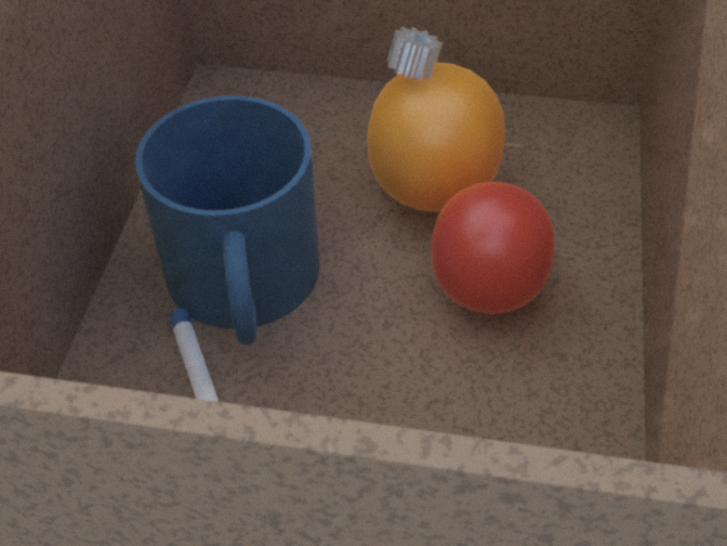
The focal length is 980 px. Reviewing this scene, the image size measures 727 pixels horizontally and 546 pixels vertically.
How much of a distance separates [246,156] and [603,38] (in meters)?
0.22

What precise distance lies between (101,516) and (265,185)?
0.30 metres

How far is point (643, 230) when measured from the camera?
53.4cm

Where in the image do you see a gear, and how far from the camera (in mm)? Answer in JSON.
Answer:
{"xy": [413, 53], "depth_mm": 484}

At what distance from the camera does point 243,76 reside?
2.071ft

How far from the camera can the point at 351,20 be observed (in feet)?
1.95

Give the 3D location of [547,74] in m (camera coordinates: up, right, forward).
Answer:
(0.121, 0.113, 0.600)

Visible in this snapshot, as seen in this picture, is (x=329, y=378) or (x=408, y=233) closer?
(x=329, y=378)

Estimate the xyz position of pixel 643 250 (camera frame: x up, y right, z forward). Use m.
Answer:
(0.012, 0.150, 0.525)

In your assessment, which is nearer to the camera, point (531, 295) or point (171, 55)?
point (531, 295)

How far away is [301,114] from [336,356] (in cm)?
18.6

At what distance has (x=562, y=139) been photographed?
0.59 meters

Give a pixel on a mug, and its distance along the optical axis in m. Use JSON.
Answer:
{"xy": [227, 174], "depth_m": 0.525}

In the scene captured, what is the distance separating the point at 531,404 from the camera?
1.532ft

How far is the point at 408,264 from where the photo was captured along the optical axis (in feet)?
1.72

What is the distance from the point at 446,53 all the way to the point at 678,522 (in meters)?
0.44

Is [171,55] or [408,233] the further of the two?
[171,55]

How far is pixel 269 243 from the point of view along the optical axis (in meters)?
0.46

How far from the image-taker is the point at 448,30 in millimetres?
588
